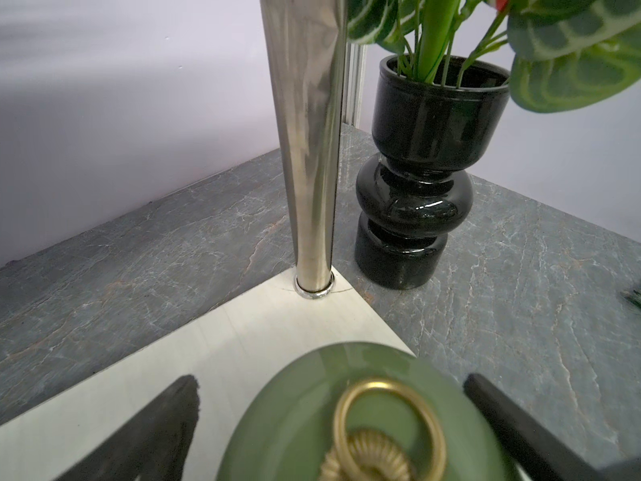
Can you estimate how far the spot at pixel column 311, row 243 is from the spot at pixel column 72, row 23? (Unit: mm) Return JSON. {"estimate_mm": 343}
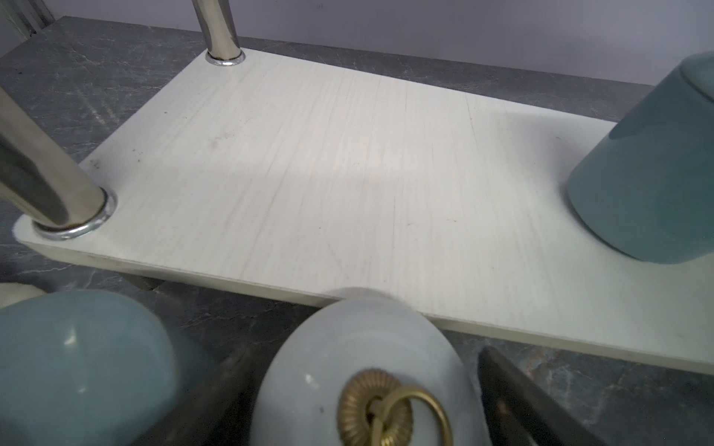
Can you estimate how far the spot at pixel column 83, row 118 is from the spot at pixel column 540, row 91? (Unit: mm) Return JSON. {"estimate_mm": 592}
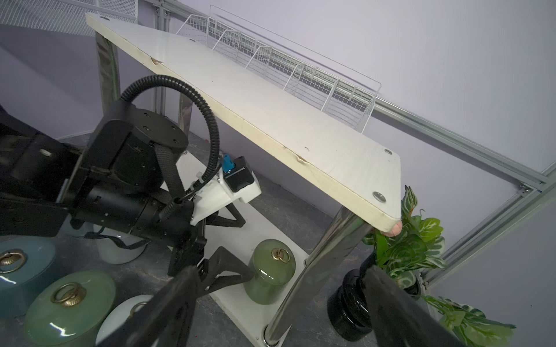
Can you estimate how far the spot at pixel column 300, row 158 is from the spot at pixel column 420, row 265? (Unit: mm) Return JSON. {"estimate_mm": 240}
